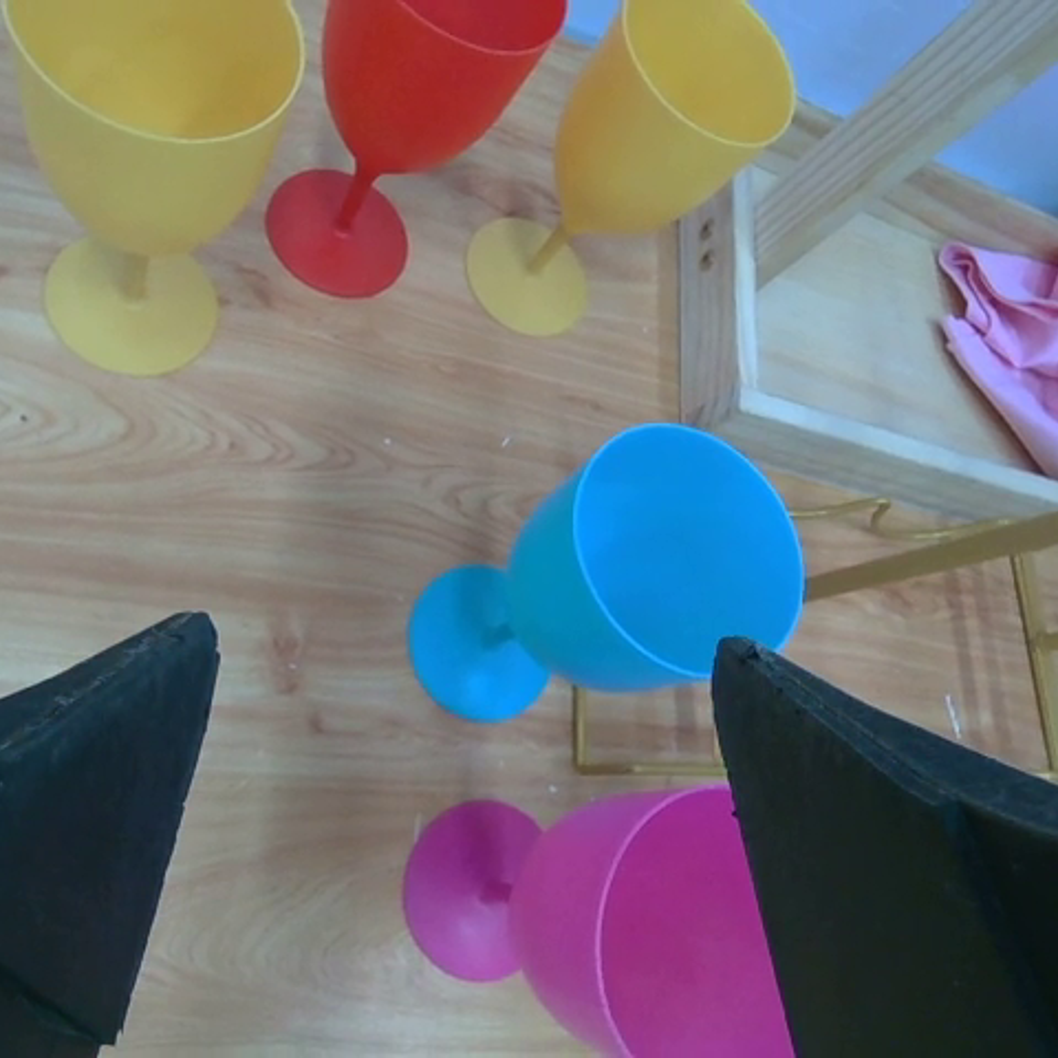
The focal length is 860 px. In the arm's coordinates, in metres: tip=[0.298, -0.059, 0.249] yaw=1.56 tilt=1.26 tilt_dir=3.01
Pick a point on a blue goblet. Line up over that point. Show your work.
Blue goblet: at (662, 552)
Where the gripper would land: (252, 767)
Offset right in the picture ≈ 0.128 m
Offset up in the picture ≈ 0.077 m
Picture right, in the arm's axes = (cos(yaw), sin(yaw)) = (cos(1.56), sin(1.56)) = (0.011, 1.000)
Picture up, in the arm's axes = (-sin(yaw), cos(yaw)) = (-1.000, 0.011)
Move = offset right × picture right + offset up × picture up = 0.128 × (0.011, 1.000) + 0.077 × (-1.000, 0.011) = (-0.076, 0.129) m
Goal = tip + move = (0.298, -0.059) + (-0.076, 0.129) = (0.222, 0.070) m
Length of the move = √((-0.076)² + 0.129²) = 0.150 m
Lined up to begin with (within 0.02 m)? 0.150 ≥ 0.02, so no
